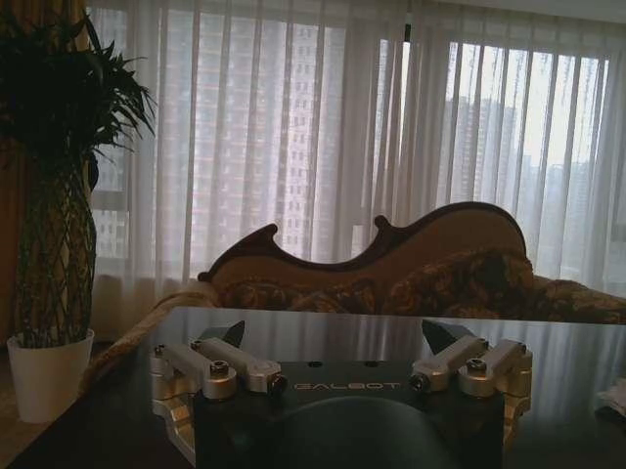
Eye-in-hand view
Find out if pixel column 273, row 33 is farther than 3m from the camera
Answer yes or no.
=> No.
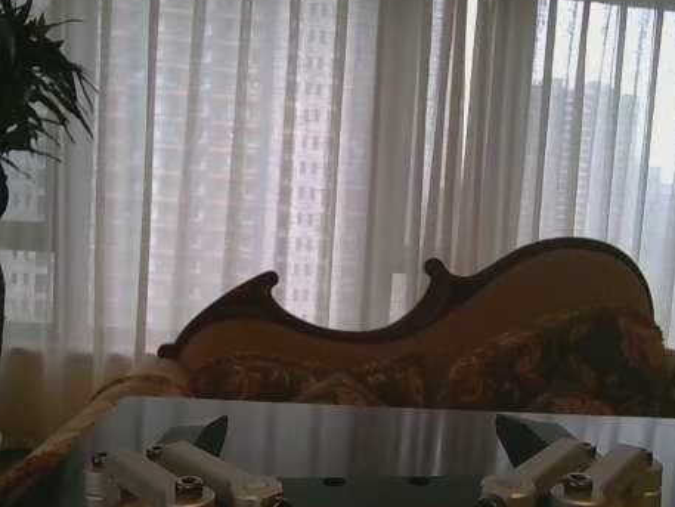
Find out if pixel column 609, row 274 is farther than 0.9m from the camera
Answer yes or no.
=> Yes.
